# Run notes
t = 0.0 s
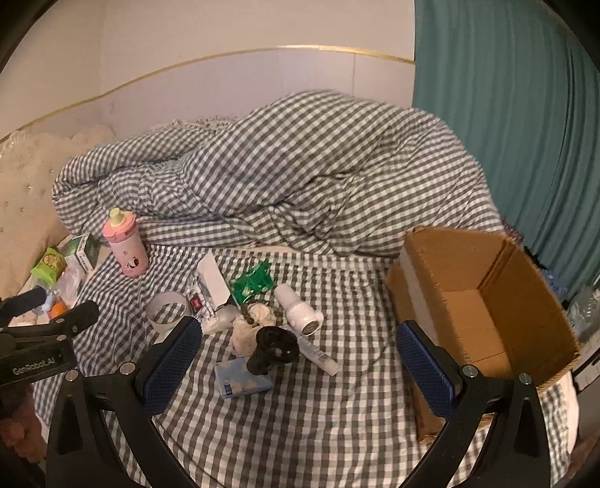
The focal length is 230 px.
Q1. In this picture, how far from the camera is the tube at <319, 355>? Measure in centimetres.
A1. Around 30.0 centimeters

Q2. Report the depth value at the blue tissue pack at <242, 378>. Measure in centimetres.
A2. Around 26.2 centimeters

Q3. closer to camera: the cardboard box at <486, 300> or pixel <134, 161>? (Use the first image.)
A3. The cardboard box at <486, 300>

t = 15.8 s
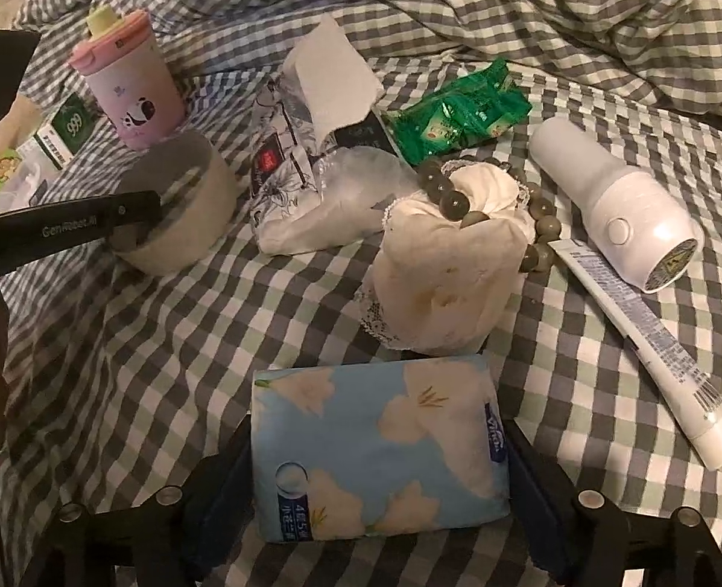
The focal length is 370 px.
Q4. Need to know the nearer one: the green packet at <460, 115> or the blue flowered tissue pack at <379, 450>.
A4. The blue flowered tissue pack

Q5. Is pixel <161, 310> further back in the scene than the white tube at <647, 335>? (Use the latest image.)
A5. Yep

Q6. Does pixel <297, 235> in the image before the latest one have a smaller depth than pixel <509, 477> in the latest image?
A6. Nope

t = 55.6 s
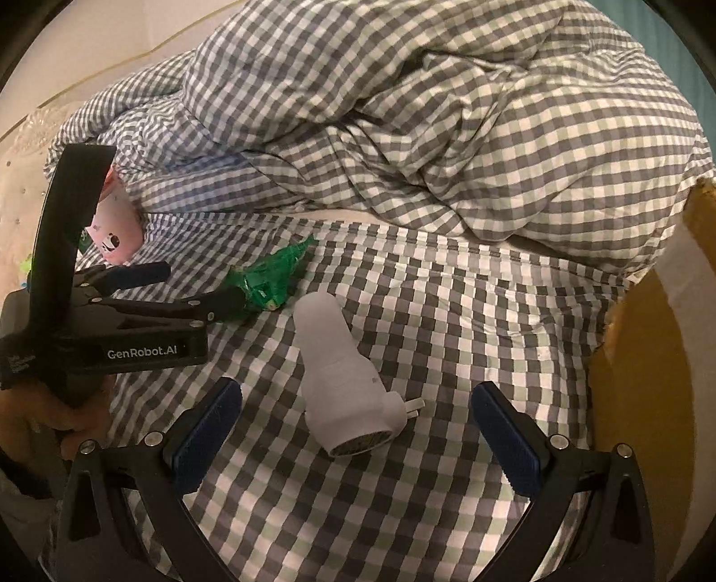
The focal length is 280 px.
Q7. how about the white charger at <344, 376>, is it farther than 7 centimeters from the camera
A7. Yep

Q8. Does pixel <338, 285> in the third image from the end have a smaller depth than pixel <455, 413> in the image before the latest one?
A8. Nope

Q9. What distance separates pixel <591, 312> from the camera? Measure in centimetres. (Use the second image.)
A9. Around 12.8 centimeters

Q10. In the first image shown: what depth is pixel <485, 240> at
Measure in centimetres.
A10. Around 30.3 centimeters

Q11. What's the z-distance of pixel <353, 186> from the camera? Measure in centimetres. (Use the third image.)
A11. Around 27.3 centimeters

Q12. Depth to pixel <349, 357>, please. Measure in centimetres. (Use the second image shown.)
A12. Around 13.4 centimeters

